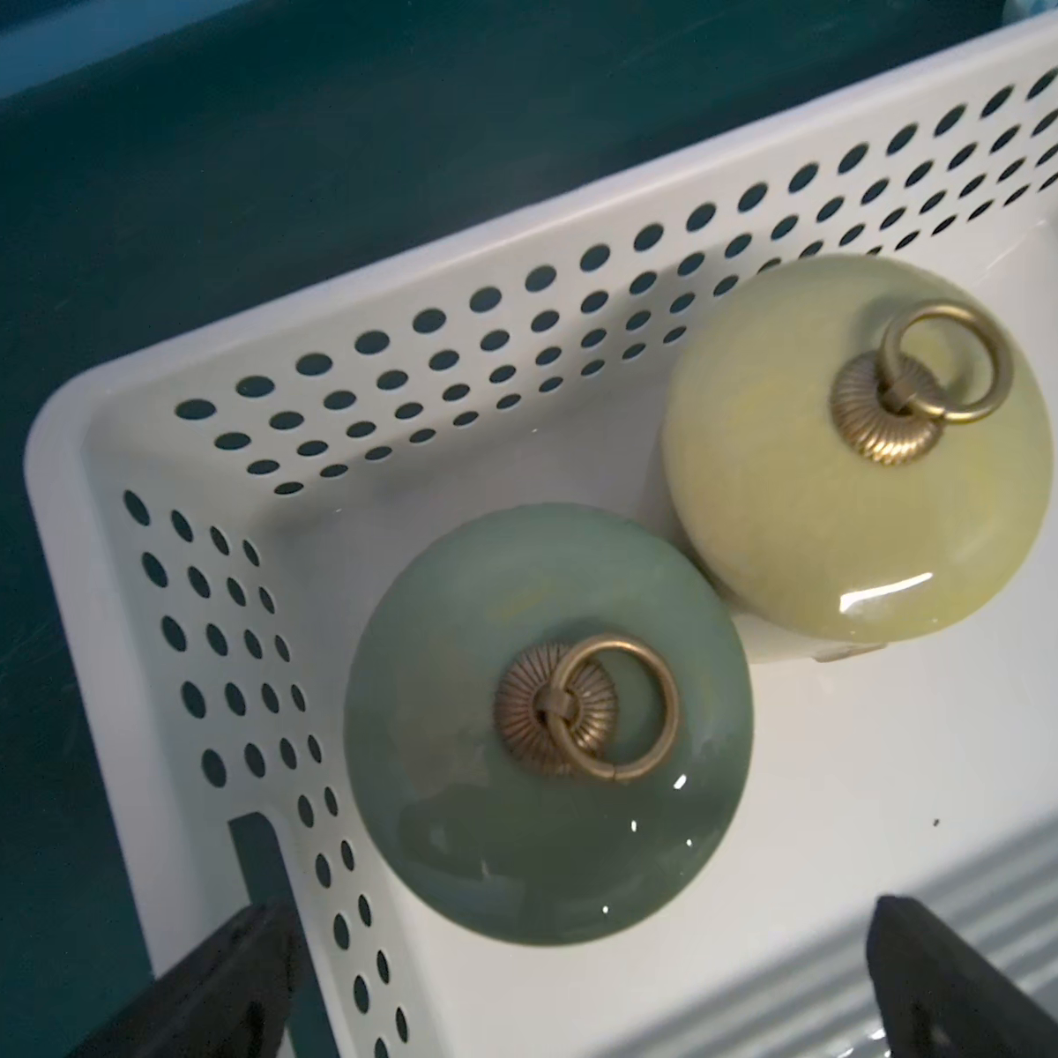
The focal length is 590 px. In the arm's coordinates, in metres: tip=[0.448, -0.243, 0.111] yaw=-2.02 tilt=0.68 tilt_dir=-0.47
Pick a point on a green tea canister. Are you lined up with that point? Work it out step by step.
Green tea canister: at (548, 731)
Where the gripper would land if lowered vertically: (587, 891)
Gap right in the image: about -0.006 m
Gap up in the image: about 0.026 m
Image right, in the arm's axes = (cos(yaw), sin(yaw)) = (cos(-2.02), sin(-2.02)) = (-0.434, -0.901)
Image up, in the arm's axes = (-sin(yaw), cos(yaw)) = (0.901, -0.434)
Move = gap right * image right + gap up * image up = -0.006 * (-0.434, -0.901) + 0.026 * (0.901, -0.434) = (0.026, -0.006) m
Goal = tip + move = (0.448, -0.243) + (0.026, -0.006) = (0.474, -0.249) m
Length of the move = sqrt(0.026^2 + (-0.006)^2) = 0.027 m
Lined up (within 0.02 m)? 0.027 >= 0.02, so no
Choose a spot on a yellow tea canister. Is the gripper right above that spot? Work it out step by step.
Yellow tea canister: at (853, 450)
Where the gripper would land if lowered vertically: (587, 891)
Gap right in the image: about 0.050 m
Gap up in the image: about 0.074 m
Image right, in the arm's axes = (cos(yaw), sin(yaw)) = (cos(-2.02), sin(-2.02)) = (-0.434, -0.901)
Image up, in the arm's axes = (-sin(yaw), cos(yaw)) = (0.901, -0.434)
Move = gap right * image right + gap up * image up = 0.050 * (-0.434, -0.901) + 0.074 * (0.901, -0.434) = (0.045, -0.077) m
Goal = tip + move = (0.448, -0.243) + (0.045, -0.077) = (0.493, -0.320) m
Length of the move = sqrt(0.045^2 + (-0.077)^2) = 0.089 m
Lined up (within 0.02 m)? 0.089 >= 0.02, so no
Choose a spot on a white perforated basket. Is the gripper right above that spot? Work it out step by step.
White perforated basket: at (55, 438)
Where the gripper would land if lowered vertically: (587, 891)
Gap right in the image: about -0.109 m
Gap up in the image: about 0.081 m
Image right, in the arm's axes = (cos(yaw), sin(yaw)) = (cos(-2.02), sin(-2.02)) = (-0.434, -0.901)
Image up, in the arm's axes = (-sin(yaw), cos(yaw)) = (0.901, -0.434)
Move = gap right * image right + gap up * image up = -0.109 * (-0.434, -0.901) + 0.081 * (0.901, -0.434) = (0.120, 0.063) m
Goal = tip + move = (0.448, -0.243) + (0.120, 0.063) = (0.568, -0.180) m
Length of the move = sqrt(0.120^2 + 0.063^2) = 0.136 m
Lined up (within 0.02 m)? 0.136 >= 0.02, so no
